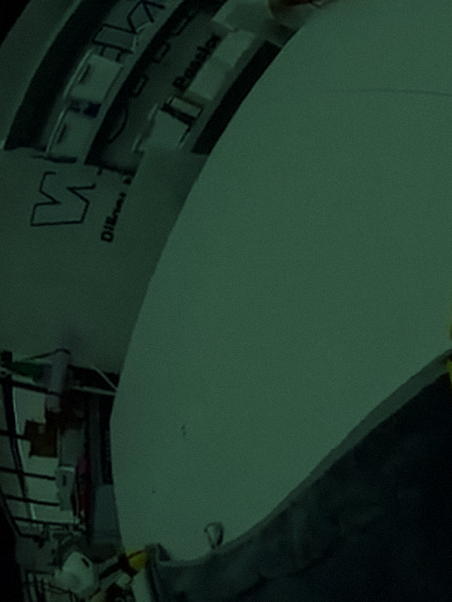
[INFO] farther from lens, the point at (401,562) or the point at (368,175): point at (368,175)
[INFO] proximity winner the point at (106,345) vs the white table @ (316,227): white table @ (316,227)
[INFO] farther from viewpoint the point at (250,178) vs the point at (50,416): point at (50,416)
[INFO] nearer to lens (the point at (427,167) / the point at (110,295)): point at (427,167)
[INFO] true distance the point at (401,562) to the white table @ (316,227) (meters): 0.280
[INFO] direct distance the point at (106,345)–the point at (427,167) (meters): 2.962
